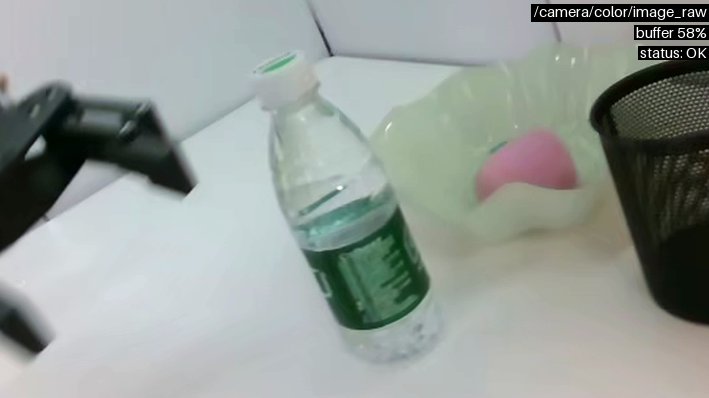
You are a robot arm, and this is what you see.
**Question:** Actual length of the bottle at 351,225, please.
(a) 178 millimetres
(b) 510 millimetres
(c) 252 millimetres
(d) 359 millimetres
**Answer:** a

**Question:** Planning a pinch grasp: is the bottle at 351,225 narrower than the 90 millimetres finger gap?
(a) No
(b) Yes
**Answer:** b

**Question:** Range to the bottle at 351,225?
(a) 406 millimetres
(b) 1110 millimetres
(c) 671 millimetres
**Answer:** a

